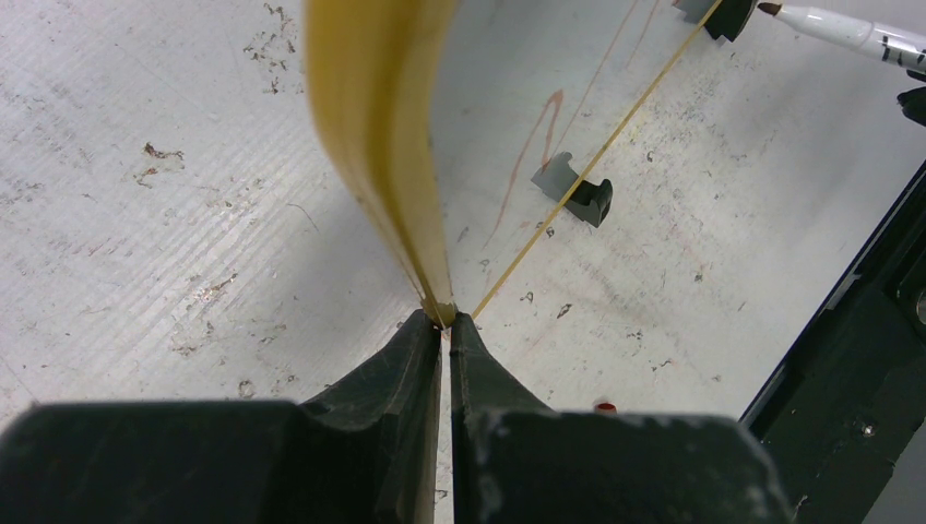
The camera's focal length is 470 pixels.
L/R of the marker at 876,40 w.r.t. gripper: Right
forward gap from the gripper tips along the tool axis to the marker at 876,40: 8.0 centimetres
